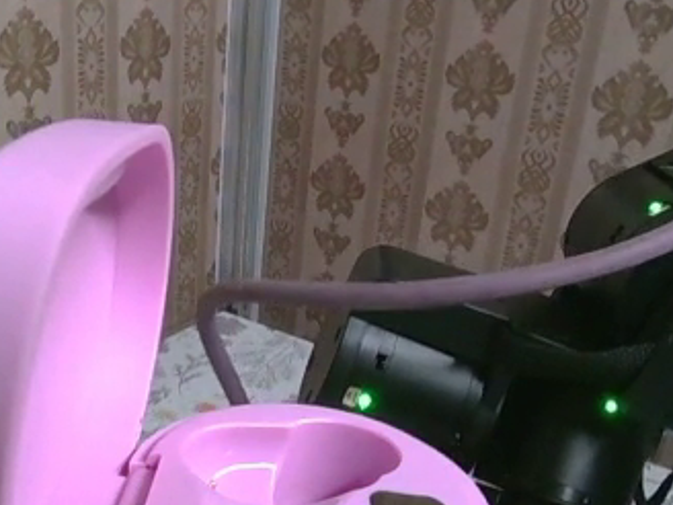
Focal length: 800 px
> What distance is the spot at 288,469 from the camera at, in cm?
9.6 cm.
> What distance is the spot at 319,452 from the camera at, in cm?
9.7 cm.
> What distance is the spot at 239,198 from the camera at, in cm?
93.4 cm.
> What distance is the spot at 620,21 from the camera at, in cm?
71.1 cm.
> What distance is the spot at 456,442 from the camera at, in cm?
26.7 cm.
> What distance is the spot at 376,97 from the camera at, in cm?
84.2 cm.
